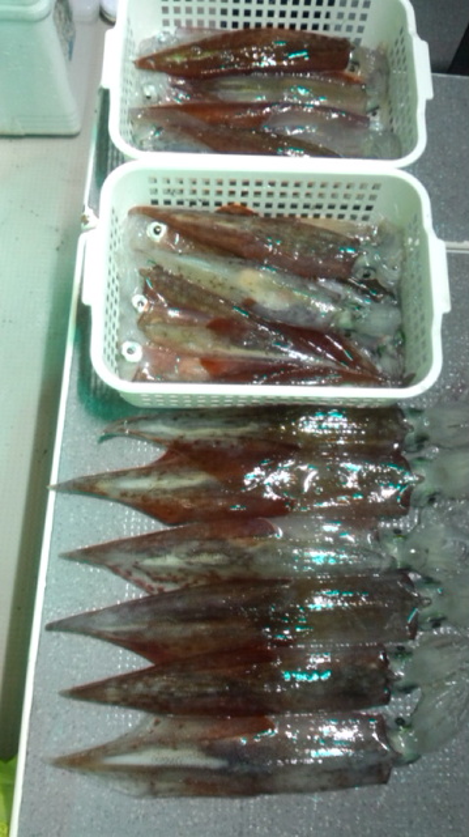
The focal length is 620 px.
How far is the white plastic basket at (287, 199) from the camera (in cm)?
57.2
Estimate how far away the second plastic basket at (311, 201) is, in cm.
57.2
